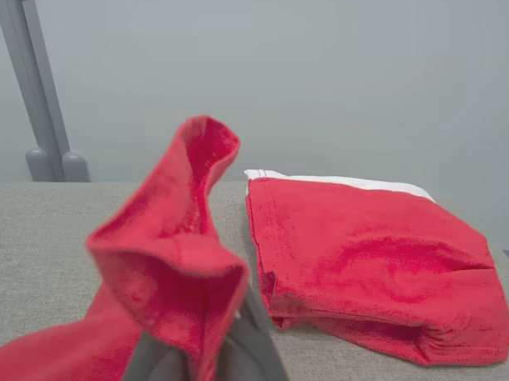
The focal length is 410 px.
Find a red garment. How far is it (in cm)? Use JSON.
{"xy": [375, 265], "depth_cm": 26.4}
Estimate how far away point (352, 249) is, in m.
0.270
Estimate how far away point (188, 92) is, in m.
0.606
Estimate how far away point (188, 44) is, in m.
0.562
